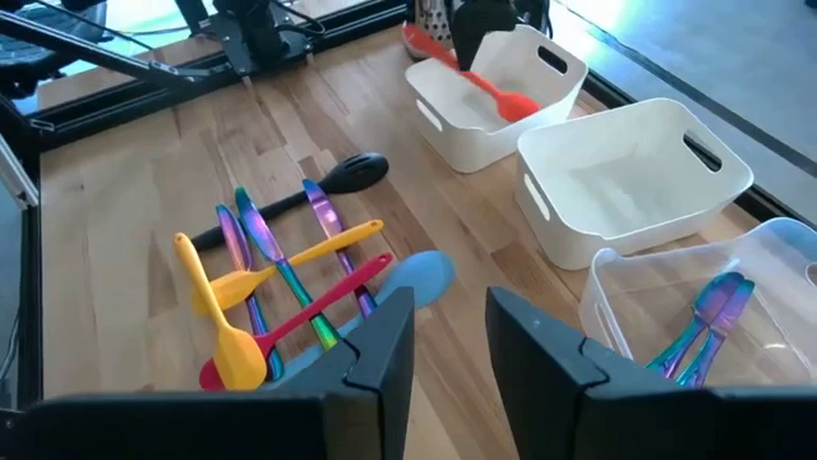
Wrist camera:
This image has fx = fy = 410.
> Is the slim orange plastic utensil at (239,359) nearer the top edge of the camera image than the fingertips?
No.
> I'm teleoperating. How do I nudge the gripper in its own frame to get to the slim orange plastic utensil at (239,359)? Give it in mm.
The hand-frame displacement from the fingertips to the slim orange plastic utensil at (239,359) is 166 mm to the left, 178 mm down and 202 mm forward.
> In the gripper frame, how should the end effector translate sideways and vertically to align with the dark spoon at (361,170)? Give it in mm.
To line the gripper up with the dark spoon at (361,170) in its own frame, it should move 78 mm to the left and 56 mm down.
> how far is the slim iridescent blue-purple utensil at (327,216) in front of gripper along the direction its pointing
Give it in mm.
355 mm more.
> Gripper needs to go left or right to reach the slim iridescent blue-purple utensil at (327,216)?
It's left for the slim iridescent blue-purple utensil at (327,216).
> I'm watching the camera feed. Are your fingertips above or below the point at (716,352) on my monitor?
The fingertips appear above the point at (716,352) in the photo.
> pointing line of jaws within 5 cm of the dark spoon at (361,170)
no
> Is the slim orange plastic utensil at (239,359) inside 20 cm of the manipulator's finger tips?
no
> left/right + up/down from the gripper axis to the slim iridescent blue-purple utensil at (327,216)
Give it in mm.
The sideways and vertical offset from the gripper's axis to the slim iridescent blue-purple utensil at (327,216) is 113 mm to the left and 98 mm down.
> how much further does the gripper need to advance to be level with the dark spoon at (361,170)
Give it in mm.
Around 411 mm to go.
